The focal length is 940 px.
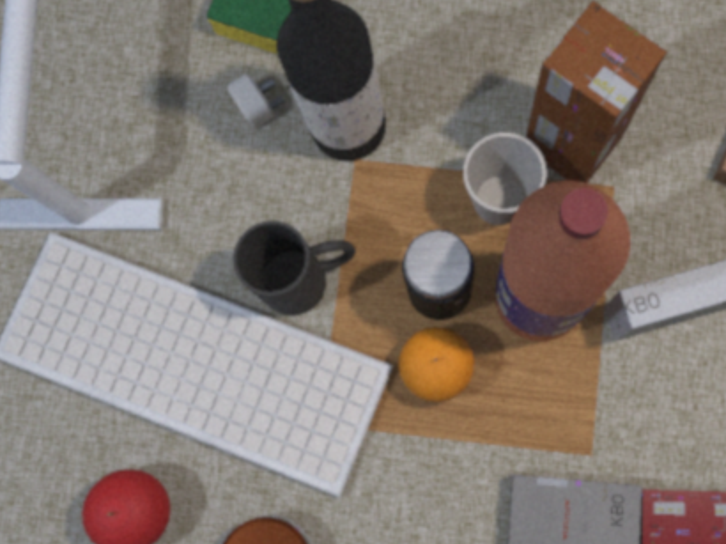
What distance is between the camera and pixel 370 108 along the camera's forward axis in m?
0.84

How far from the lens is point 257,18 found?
3.075 feet

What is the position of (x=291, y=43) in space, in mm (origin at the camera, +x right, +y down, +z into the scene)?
(-55, -176, 737)

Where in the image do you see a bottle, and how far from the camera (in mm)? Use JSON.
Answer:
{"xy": [328, 62], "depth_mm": 739}

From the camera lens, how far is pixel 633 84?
0.72m

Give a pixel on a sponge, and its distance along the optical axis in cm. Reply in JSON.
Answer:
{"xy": [248, 7], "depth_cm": 94.0}

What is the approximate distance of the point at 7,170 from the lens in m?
0.80

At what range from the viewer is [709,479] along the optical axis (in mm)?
847

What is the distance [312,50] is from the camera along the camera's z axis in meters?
0.73

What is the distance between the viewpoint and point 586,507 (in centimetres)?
82.3

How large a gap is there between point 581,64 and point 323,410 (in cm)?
38.6

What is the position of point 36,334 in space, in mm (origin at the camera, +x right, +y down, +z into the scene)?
(-308, 59, 918)

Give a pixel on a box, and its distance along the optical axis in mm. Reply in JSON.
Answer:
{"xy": [709, 289], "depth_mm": 796}

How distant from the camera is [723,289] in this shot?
2.607ft
